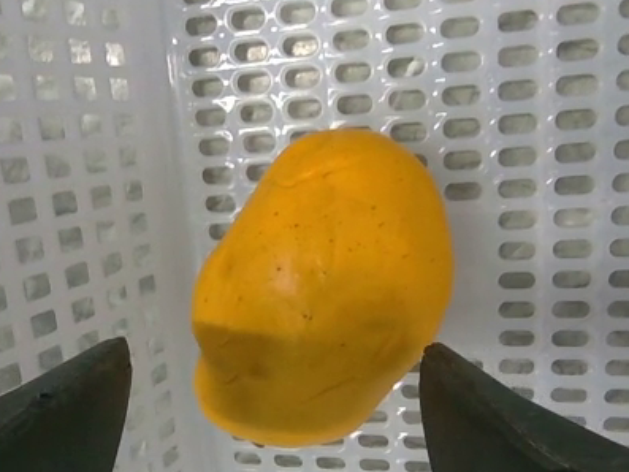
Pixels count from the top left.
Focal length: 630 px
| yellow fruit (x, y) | 320,292 |
